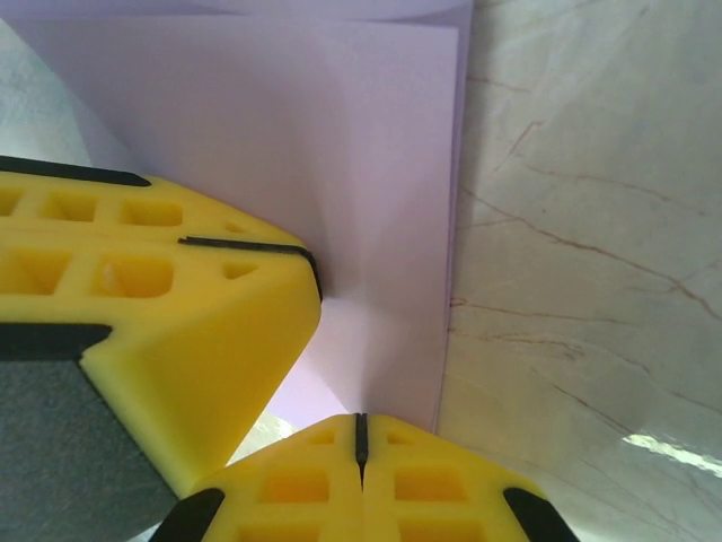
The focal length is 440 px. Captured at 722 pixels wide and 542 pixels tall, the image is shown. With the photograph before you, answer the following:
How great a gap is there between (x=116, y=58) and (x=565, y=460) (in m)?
0.11

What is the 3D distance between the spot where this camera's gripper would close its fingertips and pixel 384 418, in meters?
0.01

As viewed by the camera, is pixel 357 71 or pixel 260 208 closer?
pixel 357 71

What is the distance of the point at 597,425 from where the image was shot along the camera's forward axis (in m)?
0.07

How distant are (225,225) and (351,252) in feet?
0.08

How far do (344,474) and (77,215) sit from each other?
0.06 metres

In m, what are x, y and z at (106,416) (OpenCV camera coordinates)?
(-0.030, 0.017, 0.053)

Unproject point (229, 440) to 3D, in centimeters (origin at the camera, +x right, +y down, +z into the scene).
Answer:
(-2.0, 2.6, 6.9)

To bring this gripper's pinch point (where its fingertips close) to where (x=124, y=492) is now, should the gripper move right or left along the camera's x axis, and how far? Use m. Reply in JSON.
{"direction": "left", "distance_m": 0.034}

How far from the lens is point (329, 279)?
3.31 inches

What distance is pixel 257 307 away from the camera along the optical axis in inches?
2.62

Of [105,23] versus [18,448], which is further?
[105,23]

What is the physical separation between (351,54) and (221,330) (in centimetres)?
4.2

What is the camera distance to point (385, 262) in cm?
7.5

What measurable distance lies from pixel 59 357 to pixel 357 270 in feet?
0.15

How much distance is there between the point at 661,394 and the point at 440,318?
3.2cm

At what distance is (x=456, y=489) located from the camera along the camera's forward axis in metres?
0.07

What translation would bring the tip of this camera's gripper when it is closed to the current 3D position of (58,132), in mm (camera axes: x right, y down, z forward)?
(-79, -71, 21)

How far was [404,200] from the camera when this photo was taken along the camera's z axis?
67mm

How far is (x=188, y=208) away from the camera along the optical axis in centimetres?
8.2

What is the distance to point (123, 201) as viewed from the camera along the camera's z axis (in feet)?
0.26

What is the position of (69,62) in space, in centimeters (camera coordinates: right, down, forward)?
(-5.9, -4.4, 9.1)

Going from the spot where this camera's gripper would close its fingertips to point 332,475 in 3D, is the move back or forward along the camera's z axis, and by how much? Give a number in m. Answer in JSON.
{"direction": "back", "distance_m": 0.026}

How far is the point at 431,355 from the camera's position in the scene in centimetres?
8.0
